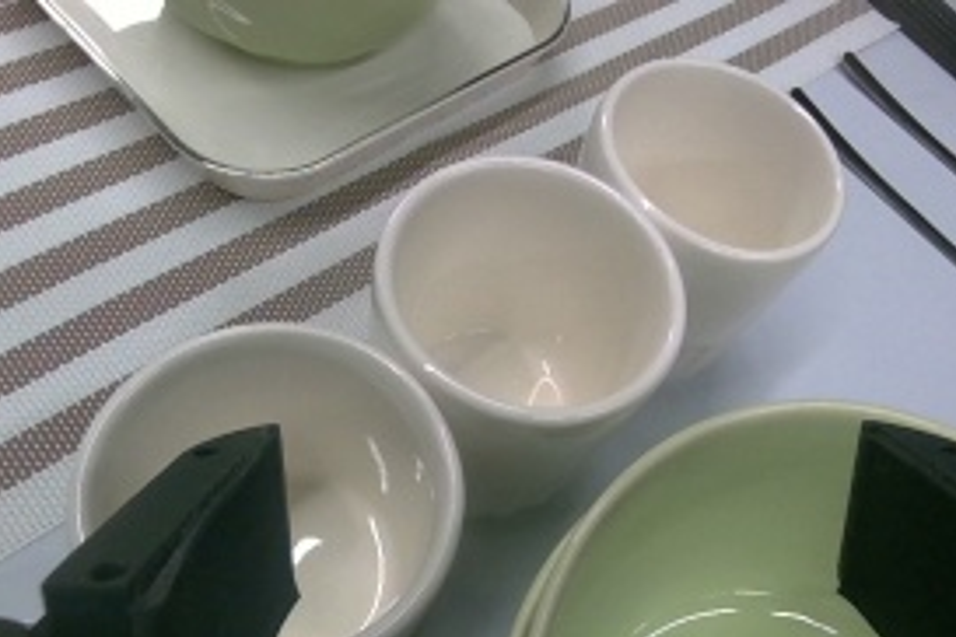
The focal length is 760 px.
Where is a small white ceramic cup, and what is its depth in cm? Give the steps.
Location: (712, 152)
Edges: (664, 62), (772, 298)
Apparent size = √((772 − 664)² + (298 − 62)²) = 260 px
Physical size ≈ 6.5 cm
Distance = focal length × physical size / apparent size = 760 × 6.5 / 260 = 19.0 cm
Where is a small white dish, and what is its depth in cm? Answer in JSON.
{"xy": [267, 124], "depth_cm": 23.6}
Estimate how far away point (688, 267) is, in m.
0.170
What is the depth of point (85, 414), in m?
0.190
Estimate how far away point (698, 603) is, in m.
0.164
